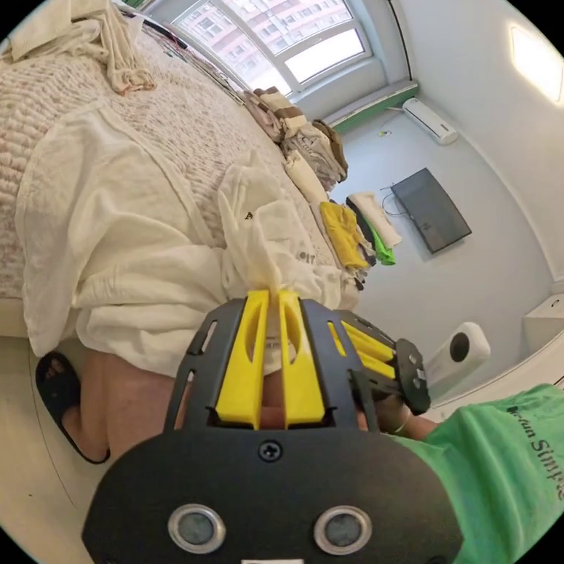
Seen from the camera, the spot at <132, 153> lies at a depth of 0.15 meters.
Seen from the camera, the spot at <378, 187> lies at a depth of 2.51 meters.
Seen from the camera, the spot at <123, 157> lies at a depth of 0.14 meters.
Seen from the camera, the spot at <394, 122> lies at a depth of 2.37 meters.
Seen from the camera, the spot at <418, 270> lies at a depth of 2.19 meters.
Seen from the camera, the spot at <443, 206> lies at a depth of 1.96 meters.
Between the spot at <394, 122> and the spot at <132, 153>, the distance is 3.74 meters.
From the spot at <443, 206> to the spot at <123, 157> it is 2.91 meters.
